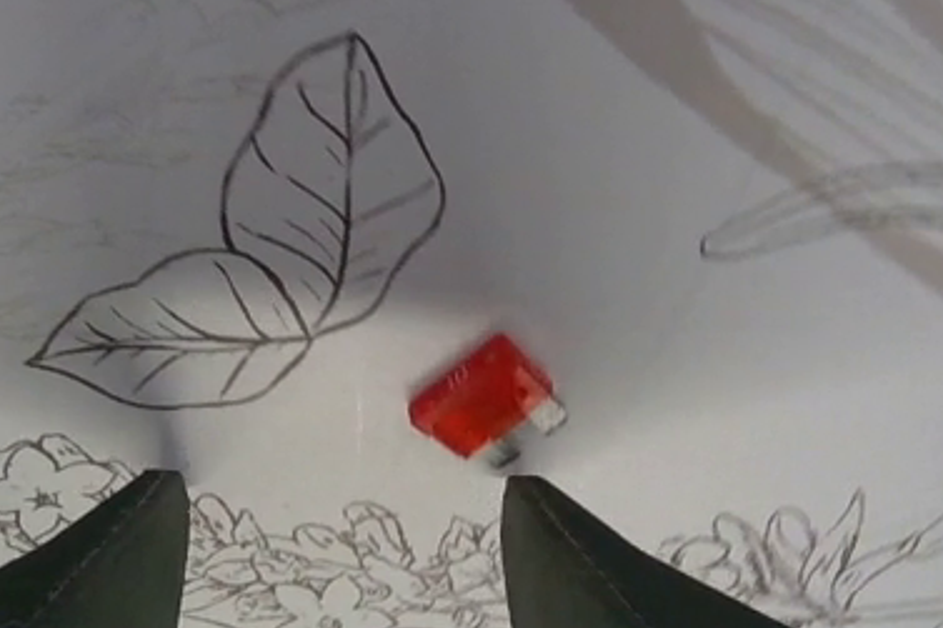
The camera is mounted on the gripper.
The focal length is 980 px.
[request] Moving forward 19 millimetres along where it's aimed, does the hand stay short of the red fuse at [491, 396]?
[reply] No
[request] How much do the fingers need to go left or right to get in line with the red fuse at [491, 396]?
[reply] 27 millimetres to the right
